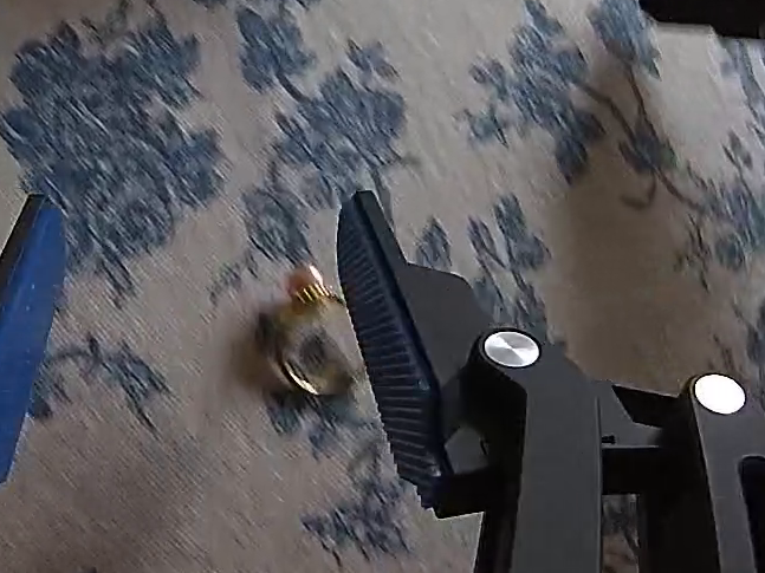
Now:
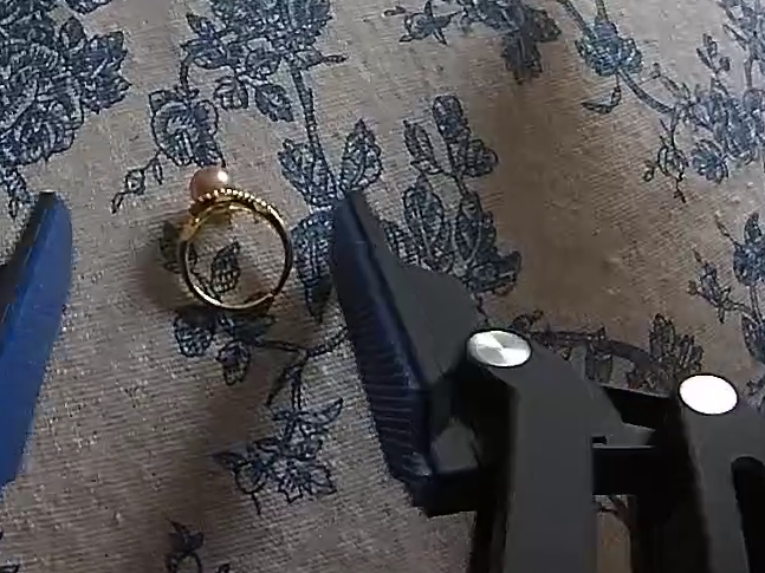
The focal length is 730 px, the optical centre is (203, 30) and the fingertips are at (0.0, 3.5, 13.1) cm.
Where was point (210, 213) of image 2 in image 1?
[302, 306]
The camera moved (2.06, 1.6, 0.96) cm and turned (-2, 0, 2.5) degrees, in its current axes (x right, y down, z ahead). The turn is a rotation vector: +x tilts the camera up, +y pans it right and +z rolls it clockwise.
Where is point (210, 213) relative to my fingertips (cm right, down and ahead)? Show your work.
Same point in image 1: (302, 306)
Lens distortion: noticeable, but triangulation still works here
Without the rotation = (302, 306) rotated by (2, 0, -2.5) degrees = (312, 273)
Shift in x = 312 - 210 = 102 px
Pixels from centre = 312 - 203 = 109 px
Depth = (focal length × move right - pixels from centre × move ahead) / shift = (730 × 2.06 - 109 × 0.96) / 102 = (1503.8 - 104.64) / 102 = 1399.16 / 102 = 13.7 cm
Right of the camera = (x - centre x) × depth / focal length = (210 - 203) × 13.7 / 730 = 0.1 cm
Down from the camera = (y - centre y) × depth / focal length = (213 - 30) × 13.7 / 730 = 3.4 cm
Offset = (right, down, depth) - fingertips = (0.1, 3.4, 13.7) - (0.0, 3.5, 13.1) = (0.1, -0.1, 0.6) cm
Would closing now pinch that exact spot? maybe
